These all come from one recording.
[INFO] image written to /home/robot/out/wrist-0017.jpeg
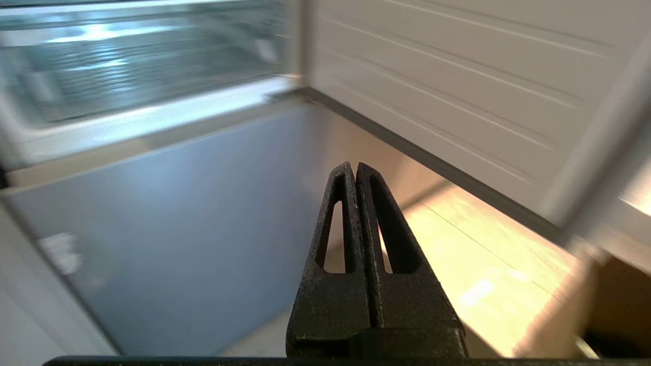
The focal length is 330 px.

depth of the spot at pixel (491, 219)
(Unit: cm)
151 cm

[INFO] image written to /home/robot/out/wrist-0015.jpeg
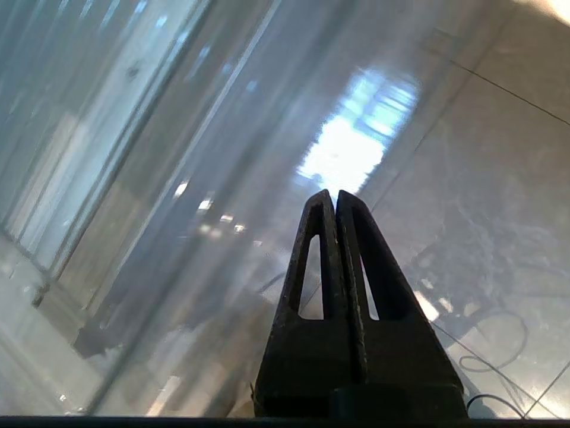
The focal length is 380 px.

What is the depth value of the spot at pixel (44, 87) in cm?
36 cm

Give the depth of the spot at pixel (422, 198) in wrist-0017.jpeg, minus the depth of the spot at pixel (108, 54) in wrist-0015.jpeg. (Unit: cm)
125 cm

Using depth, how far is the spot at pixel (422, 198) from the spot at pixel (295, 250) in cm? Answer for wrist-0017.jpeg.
78 cm

